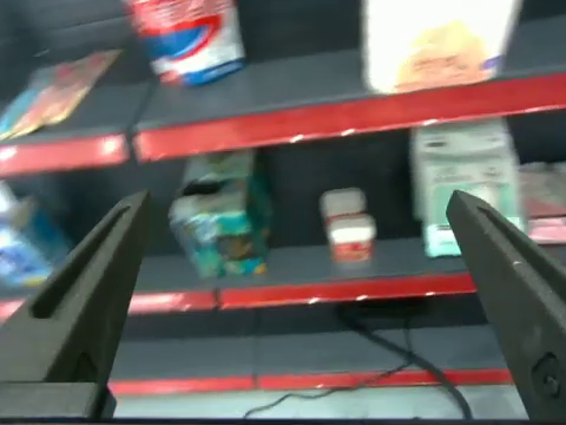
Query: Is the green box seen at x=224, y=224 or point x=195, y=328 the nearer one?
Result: The green box seen at x=224, y=224
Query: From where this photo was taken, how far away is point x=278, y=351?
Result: 41.7 in
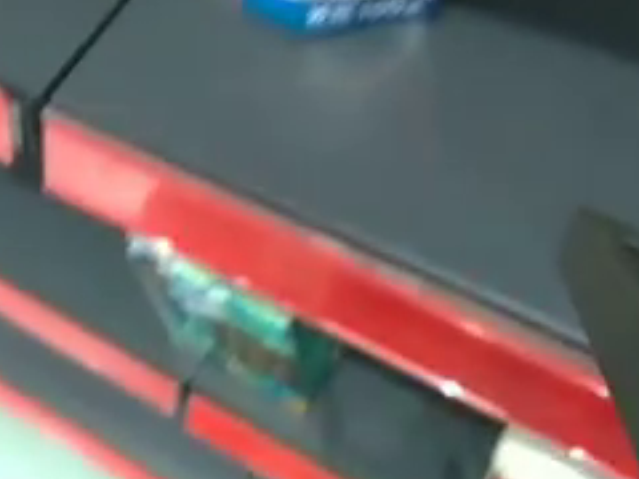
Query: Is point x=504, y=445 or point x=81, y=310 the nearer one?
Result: Point x=504, y=445
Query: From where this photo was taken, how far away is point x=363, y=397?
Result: 29.2 in
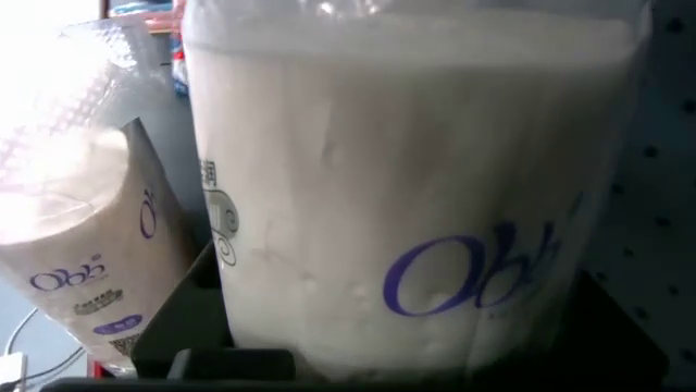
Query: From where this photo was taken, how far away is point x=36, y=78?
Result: 7.8 in
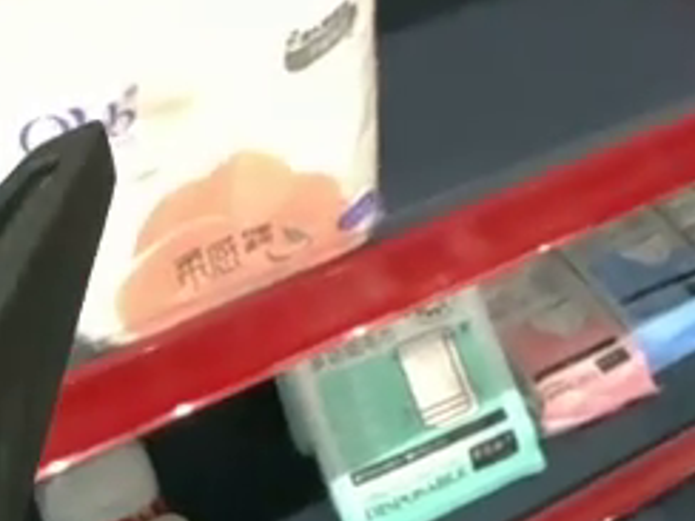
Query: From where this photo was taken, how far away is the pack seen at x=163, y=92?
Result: 12.5 in
